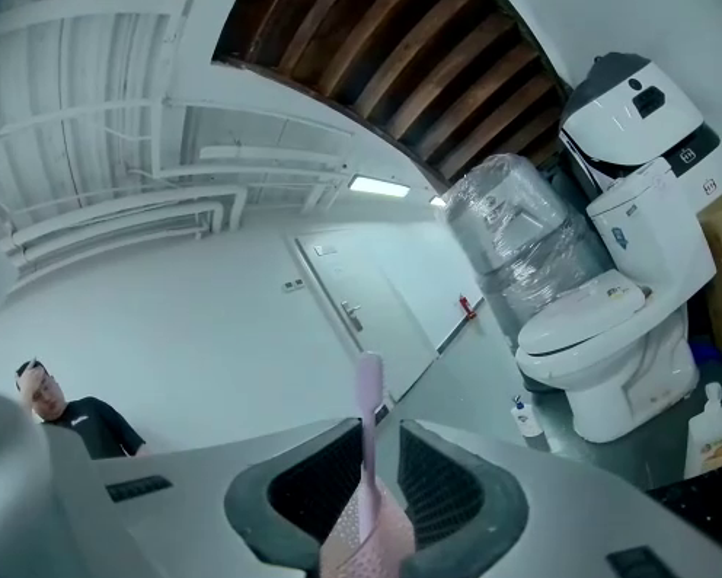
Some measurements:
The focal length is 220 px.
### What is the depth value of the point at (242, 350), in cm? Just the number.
151.2

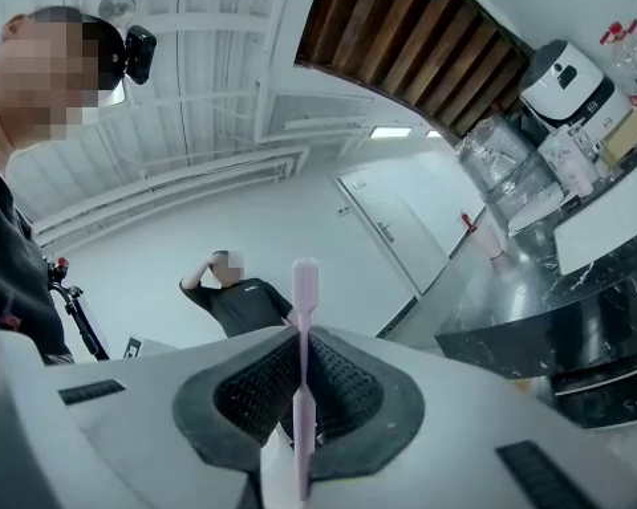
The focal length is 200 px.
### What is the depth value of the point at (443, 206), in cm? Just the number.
345.1

